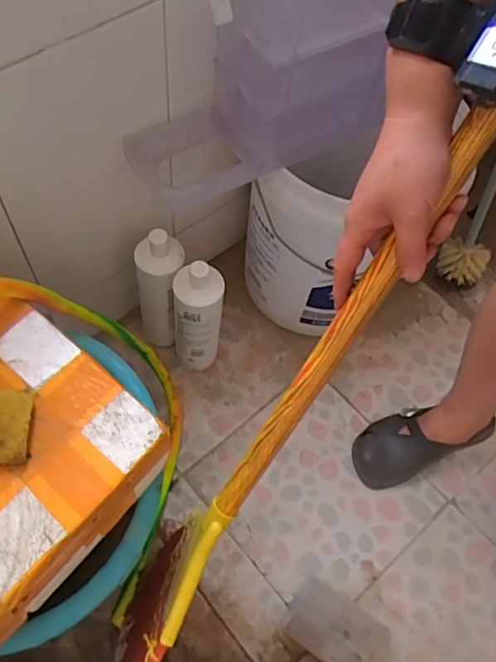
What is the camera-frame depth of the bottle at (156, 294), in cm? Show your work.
Edges: (159, 228), (159, 346)
True size across the line of sight ≈ 18.9 cm
Apparent size = 346 − 228 = 118 px
Focal length ≈ 530 px
Depth = focal length × true size / apparent size = 530 × 18.9 / 118 = 84.9 cm
